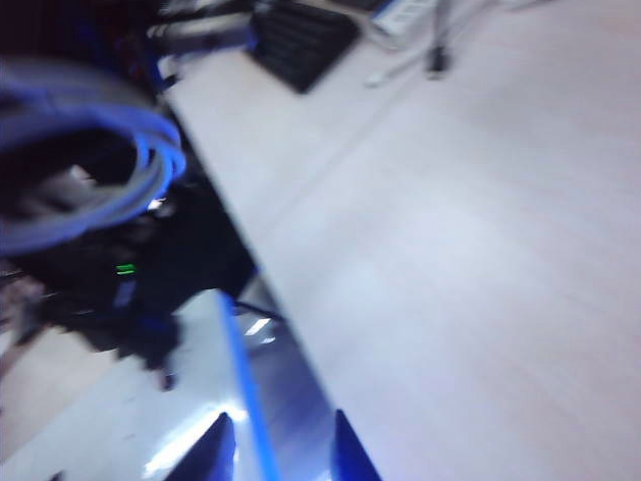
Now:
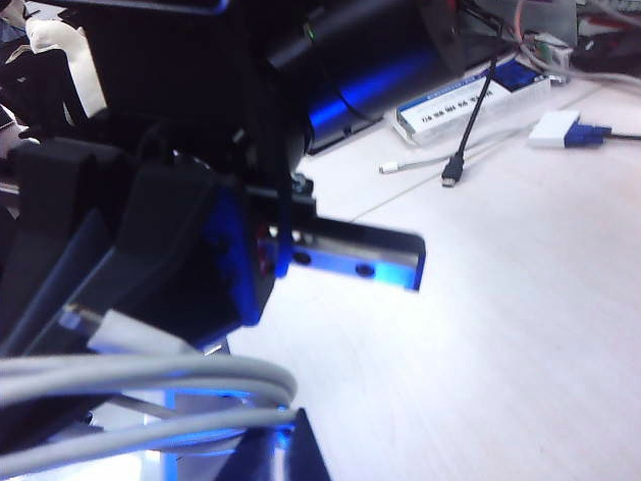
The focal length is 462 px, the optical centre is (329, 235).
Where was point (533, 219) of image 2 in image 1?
[522, 82]
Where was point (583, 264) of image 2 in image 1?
[577, 110]
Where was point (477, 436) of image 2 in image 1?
[498, 299]
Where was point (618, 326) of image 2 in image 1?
[619, 158]
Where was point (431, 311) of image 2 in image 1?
[439, 202]
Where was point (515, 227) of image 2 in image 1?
[505, 97]
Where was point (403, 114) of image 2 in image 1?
[375, 21]
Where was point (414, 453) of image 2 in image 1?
[444, 330]
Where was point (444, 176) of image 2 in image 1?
[427, 69]
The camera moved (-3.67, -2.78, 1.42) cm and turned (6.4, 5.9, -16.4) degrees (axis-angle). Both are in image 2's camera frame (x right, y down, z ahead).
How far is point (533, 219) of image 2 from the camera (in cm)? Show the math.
Same point in image 1: (522, 82)
Lens distortion: small
With the camera's turn undone = (522, 82) rotated by (-6.4, -5.9, 16.4) degrees = (491, 191)
Disparity in x = 491 − 533 = -42 px
Pixels from centre = 491 − 329 = 162 px
Depth = (focal length × move right − pixels from centre × move ahead) ÷ disparity = (462 × (-3.67) − 162 × 1.42) ÷ (-42) = (-1695.54 − 230.04) ÷ (-42) = -1925.58 ÷ (-42) = 45.8 cm
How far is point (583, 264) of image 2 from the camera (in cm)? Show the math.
Same point in image 1: (577, 110)
Lens distortion: small
With the camera's turn undone = (577, 110) rotated by (-6.4, -5.9, 16.4) degrees = (532, 231)
Disparity in x = 532 − 583 = -51 px
Pixels from centre = 532 − 329 = 203 px
Depth = (focal length × move right − pixels from centre × move ahead) ÷ disparity = (462 × (-3.67) − 203 × 1.42) ÷ (-51) = (-1695.54 − 288.26) ÷ (-51) = -1983.8 ÷ (-51) = 38.9 cm
